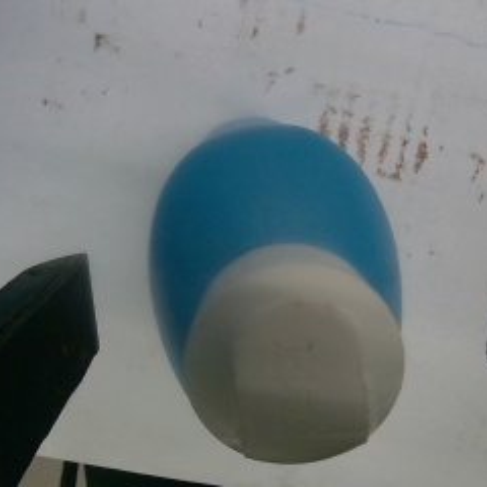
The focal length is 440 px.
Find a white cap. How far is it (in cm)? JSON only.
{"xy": [293, 350], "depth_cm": 5.4}
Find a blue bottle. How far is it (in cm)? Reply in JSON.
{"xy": [274, 268], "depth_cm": 6.3}
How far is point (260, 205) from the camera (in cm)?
7.7
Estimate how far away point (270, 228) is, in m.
0.075
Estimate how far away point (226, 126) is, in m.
0.236
